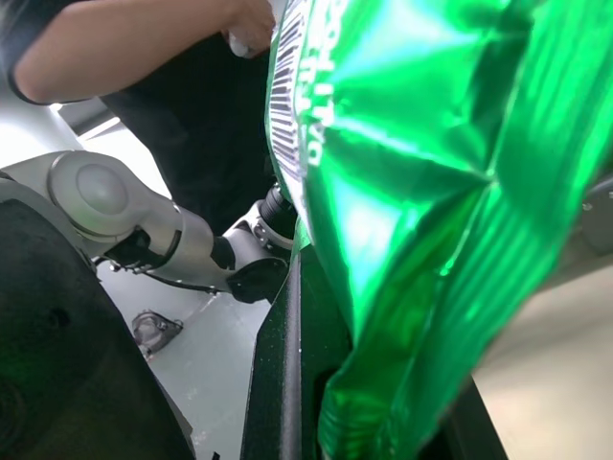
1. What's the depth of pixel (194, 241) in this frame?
Close to 34.8cm.
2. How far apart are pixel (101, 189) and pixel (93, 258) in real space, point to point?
Straight line: 5.7cm.
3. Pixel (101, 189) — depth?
Roughly 27.8cm from the viewpoint.
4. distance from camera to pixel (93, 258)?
Approximately 29.5cm.
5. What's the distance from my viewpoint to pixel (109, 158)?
The depth is 29.7cm.
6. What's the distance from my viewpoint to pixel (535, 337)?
Its depth is about 33.2cm.
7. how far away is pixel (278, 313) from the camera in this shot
Somewhere near 7.0cm.
